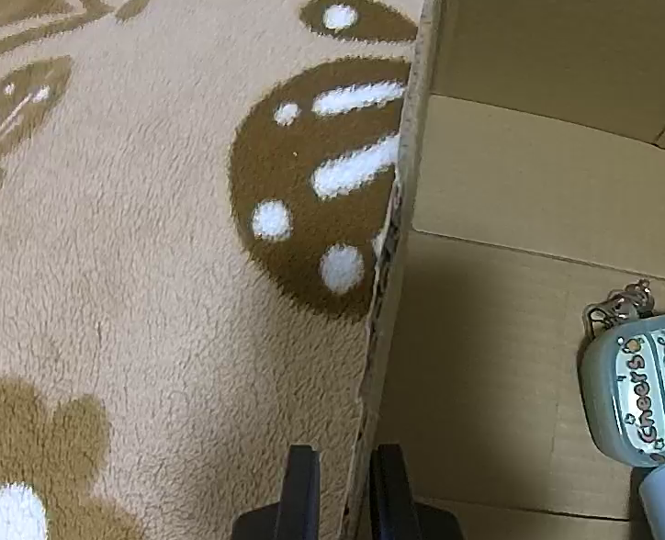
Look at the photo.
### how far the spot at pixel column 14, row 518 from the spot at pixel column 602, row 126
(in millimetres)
Roughly 302 mm.

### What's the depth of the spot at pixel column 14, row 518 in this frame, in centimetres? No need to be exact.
Roughly 19 cm.

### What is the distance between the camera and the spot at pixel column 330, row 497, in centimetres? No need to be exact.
Roughly 18 cm.

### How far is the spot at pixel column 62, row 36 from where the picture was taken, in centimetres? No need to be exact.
Roughly 29 cm.

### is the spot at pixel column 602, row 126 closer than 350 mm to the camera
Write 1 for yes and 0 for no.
1

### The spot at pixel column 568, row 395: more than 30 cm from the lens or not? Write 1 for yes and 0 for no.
0

